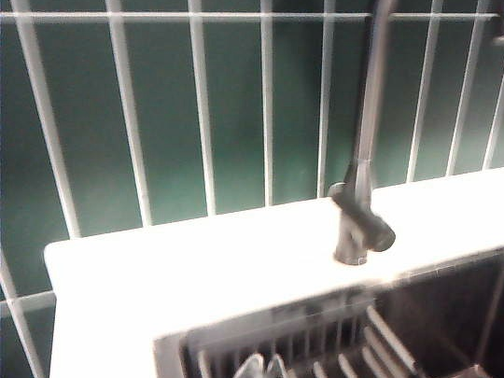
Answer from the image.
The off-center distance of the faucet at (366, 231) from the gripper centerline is 7 cm to the right.
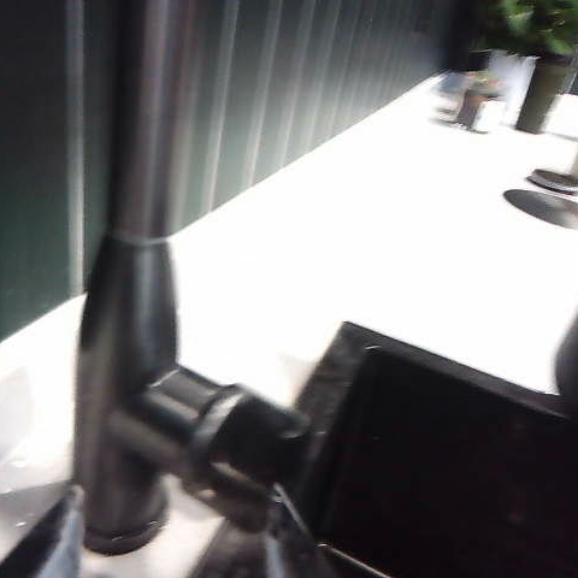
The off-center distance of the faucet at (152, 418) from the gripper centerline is 2 cm to the left.
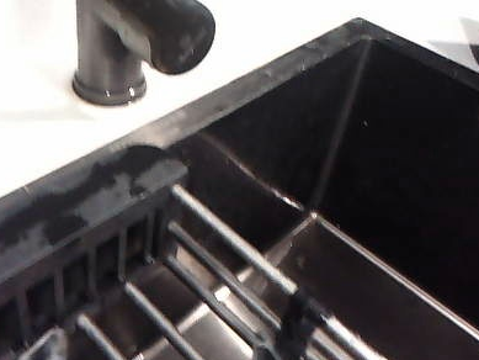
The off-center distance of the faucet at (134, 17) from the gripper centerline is 3 cm to the left.
